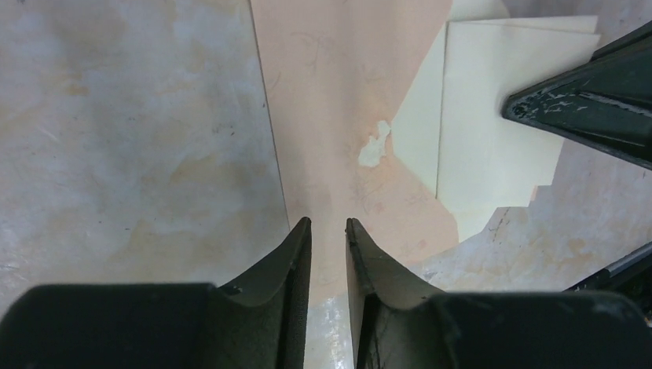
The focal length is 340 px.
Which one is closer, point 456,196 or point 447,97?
point 447,97

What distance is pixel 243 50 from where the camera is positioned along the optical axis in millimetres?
139

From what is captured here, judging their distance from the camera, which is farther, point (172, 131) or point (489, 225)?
point (489, 225)

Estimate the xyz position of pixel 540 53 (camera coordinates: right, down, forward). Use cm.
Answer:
(11.5, -7.1, 18.0)

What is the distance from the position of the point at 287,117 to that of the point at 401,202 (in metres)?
0.083

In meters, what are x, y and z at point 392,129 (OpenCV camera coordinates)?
(0.035, -0.029, 0.180)

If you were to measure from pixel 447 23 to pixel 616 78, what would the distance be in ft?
0.277

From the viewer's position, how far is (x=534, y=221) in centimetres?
25.6

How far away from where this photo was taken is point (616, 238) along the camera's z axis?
32.1 centimetres

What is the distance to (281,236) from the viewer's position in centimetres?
16.7

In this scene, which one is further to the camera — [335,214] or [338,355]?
[338,355]

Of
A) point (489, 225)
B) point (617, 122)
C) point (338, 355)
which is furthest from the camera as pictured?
point (489, 225)

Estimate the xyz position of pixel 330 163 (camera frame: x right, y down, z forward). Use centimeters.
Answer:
(0.2, -1.0, 16.9)

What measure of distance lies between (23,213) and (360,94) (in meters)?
0.144

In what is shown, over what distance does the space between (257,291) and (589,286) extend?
0.366 m

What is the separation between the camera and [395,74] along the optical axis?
0.172 m

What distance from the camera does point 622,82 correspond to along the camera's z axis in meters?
0.159

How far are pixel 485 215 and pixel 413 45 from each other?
126 mm

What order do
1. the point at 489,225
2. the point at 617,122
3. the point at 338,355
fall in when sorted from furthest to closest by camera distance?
1. the point at 489,225
2. the point at 338,355
3. the point at 617,122

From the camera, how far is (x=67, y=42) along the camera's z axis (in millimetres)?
115

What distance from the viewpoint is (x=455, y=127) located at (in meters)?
0.195

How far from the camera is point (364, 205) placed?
0.603 ft

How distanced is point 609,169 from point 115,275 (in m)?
0.366
